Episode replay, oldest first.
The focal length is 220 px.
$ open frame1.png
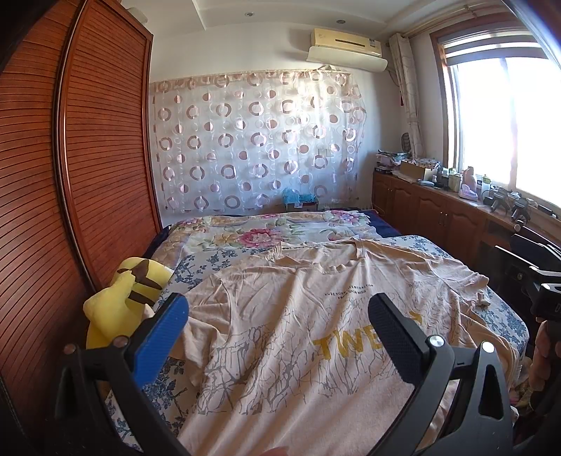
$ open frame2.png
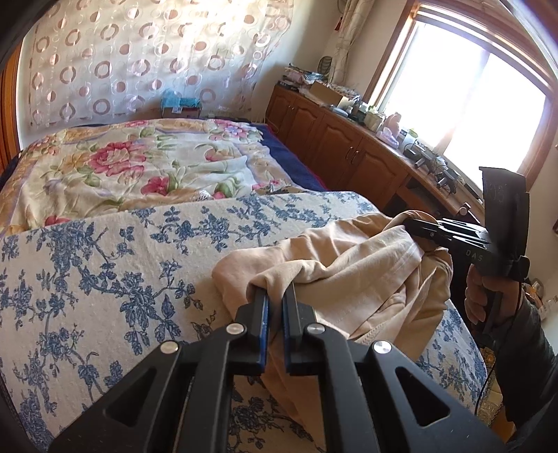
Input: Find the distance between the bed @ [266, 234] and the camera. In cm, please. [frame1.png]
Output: 127.8 centimeters
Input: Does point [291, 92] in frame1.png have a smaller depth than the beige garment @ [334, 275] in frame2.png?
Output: no
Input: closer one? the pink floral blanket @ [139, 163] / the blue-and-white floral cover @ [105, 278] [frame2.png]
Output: the blue-and-white floral cover
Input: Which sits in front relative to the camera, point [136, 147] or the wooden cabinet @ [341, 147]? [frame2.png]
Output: point [136, 147]
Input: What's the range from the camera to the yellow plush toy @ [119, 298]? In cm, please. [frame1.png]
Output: 40.1 centimeters
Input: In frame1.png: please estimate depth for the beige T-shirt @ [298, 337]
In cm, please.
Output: 27.4 centimeters
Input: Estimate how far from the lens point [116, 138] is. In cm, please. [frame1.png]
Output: 72.3 centimeters
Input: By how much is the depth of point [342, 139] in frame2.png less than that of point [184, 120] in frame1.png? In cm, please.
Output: 44.4 centimeters
